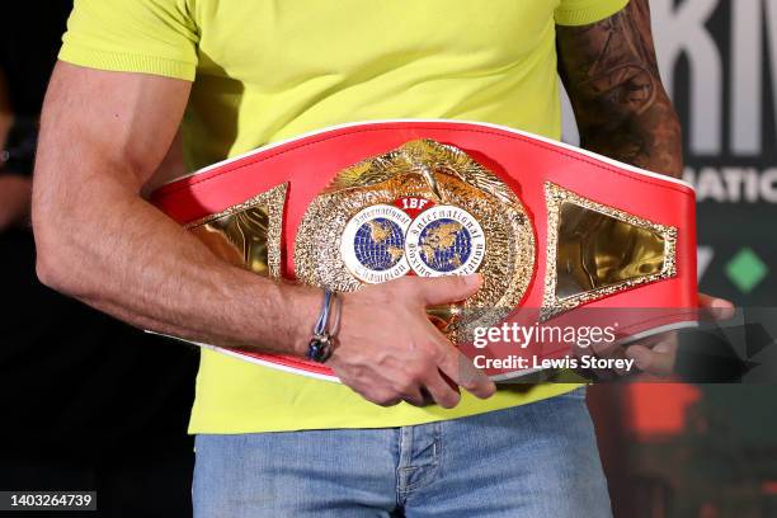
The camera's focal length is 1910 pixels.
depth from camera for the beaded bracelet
Looks like 1.73 metres.

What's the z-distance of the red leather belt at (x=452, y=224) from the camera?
Around 1.78 metres.

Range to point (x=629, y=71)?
It's 2.09 metres away.

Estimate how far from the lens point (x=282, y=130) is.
I'd say 1.86 metres.

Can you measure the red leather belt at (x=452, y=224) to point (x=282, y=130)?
Roughly 0.21 metres.

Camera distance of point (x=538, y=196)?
I'd estimate 1.82 metres.

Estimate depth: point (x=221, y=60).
Close to 1.84 metres.

